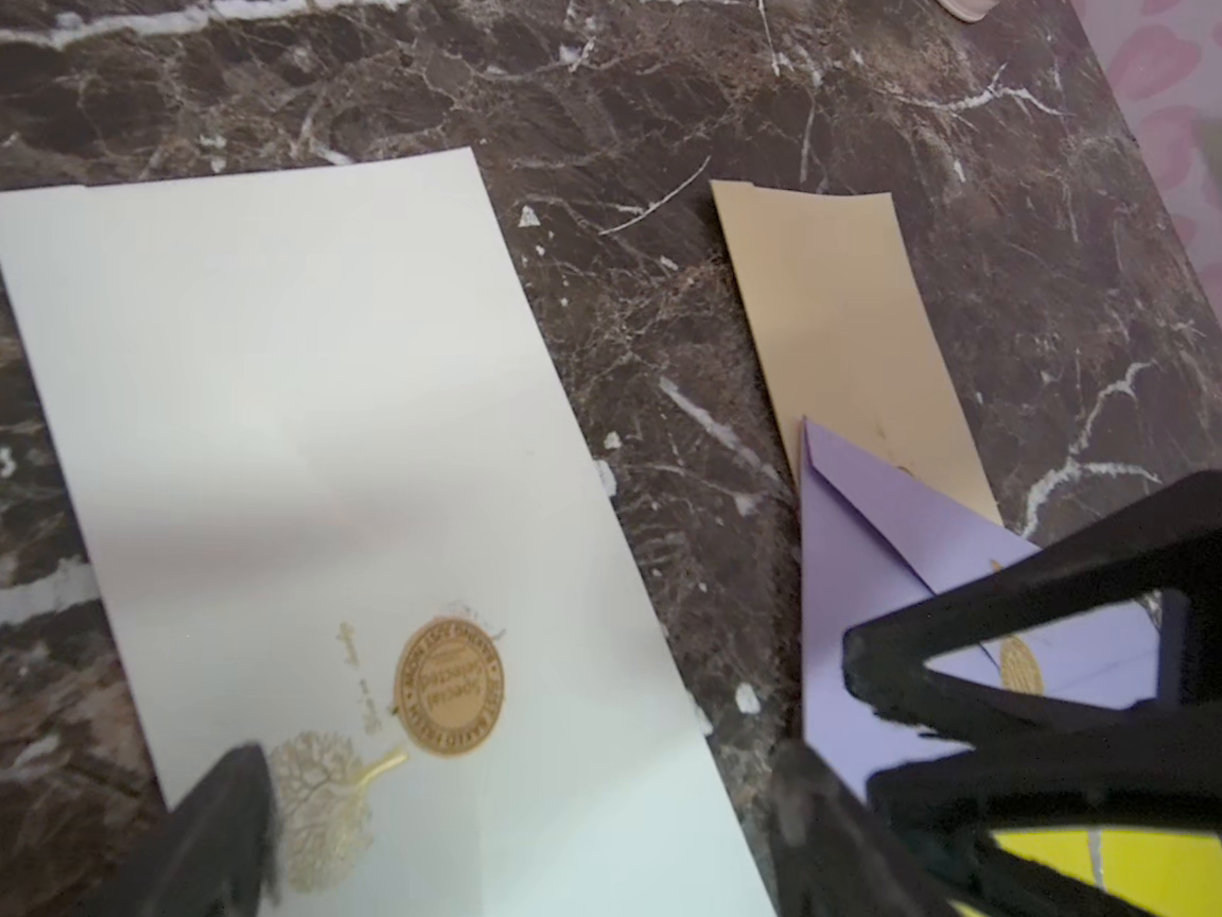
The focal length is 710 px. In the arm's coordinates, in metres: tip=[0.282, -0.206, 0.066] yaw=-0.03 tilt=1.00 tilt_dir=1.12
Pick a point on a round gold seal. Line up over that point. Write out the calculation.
Round gold seal: pixel (448, 675)
Where the gripper would land: (374, 759)
Error right in the image ≈ 0.015 m
Error up in the image ≈ 0.014 m
Image right, in the arm's axes = (cos(yaw), sin(yaw)) = (cos(-0.03), sin(-0.03)) = (1.000, -0.030)
Image up, in the arm's axes = (-sin(yaw), cos(yaw)) = (0.030, 1.000)
Move = error right × image right + error up × image up = 0.015 × (1.000, -0.030) + 0.014 × (0.030, 1.000) = (0.015, 0.014) m
Target = tip + move = (0.282, -0.206) + (0.015, 0.014) = (0.297, -0.192) m
Distance to move = √(0.015² + 0.014²) = 0.021 m
Lined up to begin with (within 0.02 m)? 0.021 ≥ 0.02, so no
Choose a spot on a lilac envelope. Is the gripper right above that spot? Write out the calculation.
Lilac envelope: pixel (893, 542)
Where the gripper would land: (374, 759)
Error right in the image ≈ 0.164 m
Error up in the image ≈ 0.052 m
Image right, in the arm's axes = (cos(yaw), sin(yaw)) = (cos(-0.03), sin(-0.03)) = (1.000, -0.030)
Image up, in the arm's axes = (-sin(yaw), cos(yaw)) = (0.030, 1.000)
Move = error right × image right + error up × image up = 0.164 × (1.000, -0.030) + 0.052 × (0.030, 1.000) = (0.166, 0.047) m
Target = tip + move = (0.282, -0.206) + (0.166, 0.047) = (0.448, -0.159) m
Distance to move = √(0.166² + 0.047²) = 0.173 m
Lined up (within 0.02 m)? 0.173 ≥ 0.02, so no
